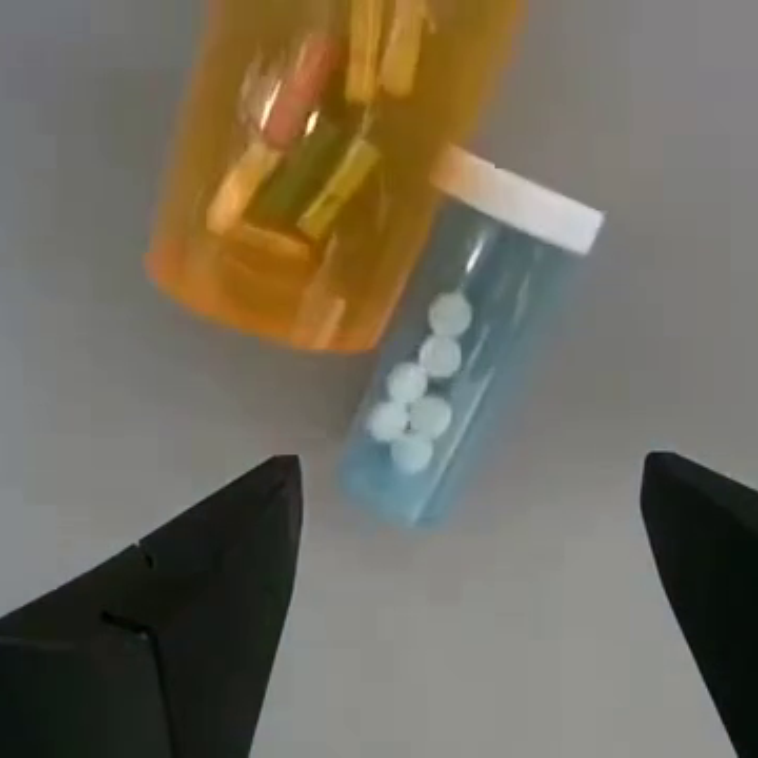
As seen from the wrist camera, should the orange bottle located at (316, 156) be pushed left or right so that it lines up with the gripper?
right
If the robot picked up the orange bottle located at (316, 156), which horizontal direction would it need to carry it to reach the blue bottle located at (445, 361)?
right
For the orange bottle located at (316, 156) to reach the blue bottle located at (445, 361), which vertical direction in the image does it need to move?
down
